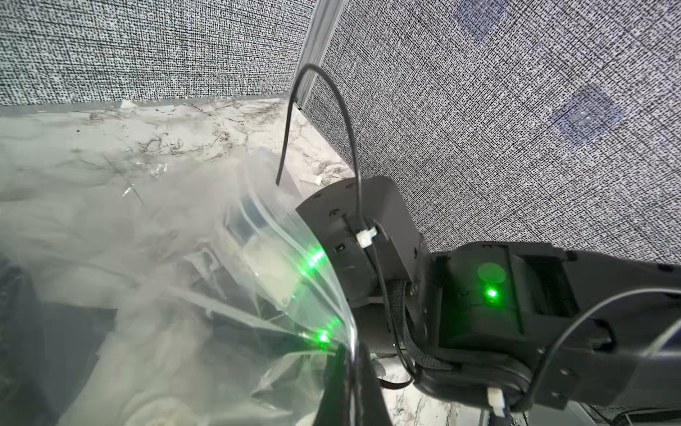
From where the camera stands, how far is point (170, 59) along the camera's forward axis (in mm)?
412

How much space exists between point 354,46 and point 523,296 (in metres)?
0.570

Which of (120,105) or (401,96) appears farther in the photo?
(401,96)

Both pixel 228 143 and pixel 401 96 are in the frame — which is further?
pixel 401 96

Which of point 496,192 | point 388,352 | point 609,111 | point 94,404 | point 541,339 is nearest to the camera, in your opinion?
point 541,339

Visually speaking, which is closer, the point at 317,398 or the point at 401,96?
the point at 317,398

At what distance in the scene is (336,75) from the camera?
58.3cm

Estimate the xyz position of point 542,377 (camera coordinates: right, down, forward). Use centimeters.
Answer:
(9.2, 7.0, 10.5)

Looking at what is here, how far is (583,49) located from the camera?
34.2cm

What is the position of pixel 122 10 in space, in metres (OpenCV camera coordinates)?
(-0.296, -0.257, 0.342)

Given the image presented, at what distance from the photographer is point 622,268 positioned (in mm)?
109

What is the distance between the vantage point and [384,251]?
12.5 centimetres

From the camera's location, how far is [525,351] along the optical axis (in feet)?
0.343

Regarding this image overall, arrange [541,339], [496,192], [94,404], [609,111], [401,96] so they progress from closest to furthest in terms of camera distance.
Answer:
[541,339]
[94,404]
[609,111]
[496,192]
[401,96]

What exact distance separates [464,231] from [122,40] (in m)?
0.675

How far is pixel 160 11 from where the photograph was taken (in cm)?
36.8

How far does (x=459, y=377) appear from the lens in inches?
4.42

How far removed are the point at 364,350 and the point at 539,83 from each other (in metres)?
0.493

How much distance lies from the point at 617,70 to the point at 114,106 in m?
0.718

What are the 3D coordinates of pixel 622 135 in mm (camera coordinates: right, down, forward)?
(421, -108, 348)

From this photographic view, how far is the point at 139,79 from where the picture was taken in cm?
39.7

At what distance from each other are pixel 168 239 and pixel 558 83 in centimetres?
59.3

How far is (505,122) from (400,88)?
8.20 inches
